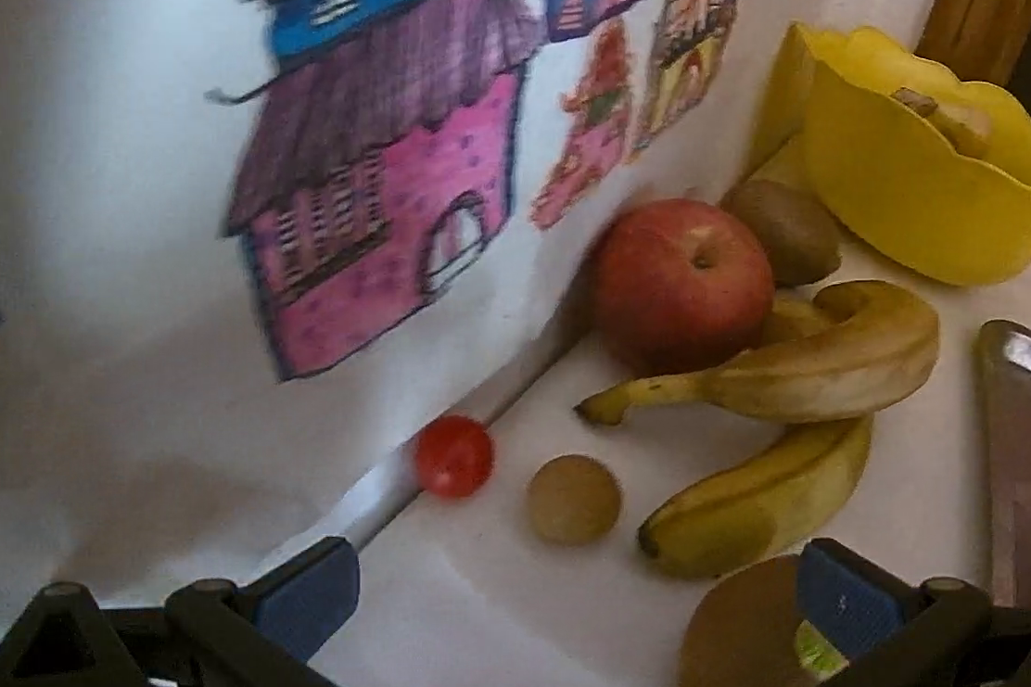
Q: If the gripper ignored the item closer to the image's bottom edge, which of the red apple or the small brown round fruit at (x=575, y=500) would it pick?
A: The red apple
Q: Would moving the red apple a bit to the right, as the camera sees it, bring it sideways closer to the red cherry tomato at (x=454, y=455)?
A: No
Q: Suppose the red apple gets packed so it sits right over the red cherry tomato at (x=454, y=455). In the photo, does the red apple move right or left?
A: Left
